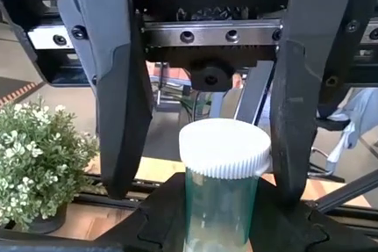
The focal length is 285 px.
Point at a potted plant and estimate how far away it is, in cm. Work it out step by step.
Location: (18, 167)
Endpoints: (10, 220), (46, 105)
Apparent span = √((46 - 10)² + (220 - 105)²) = 121 px
True span ≈ 15.3 cm
Depth = focal length × true span / apparent span = 285 × 15.3 / 121 = 36.0 cm
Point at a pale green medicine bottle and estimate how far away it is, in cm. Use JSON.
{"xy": [220, 207], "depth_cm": 8.6}
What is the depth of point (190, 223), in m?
0.09
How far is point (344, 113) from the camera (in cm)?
138.6
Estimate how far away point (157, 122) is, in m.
2.54
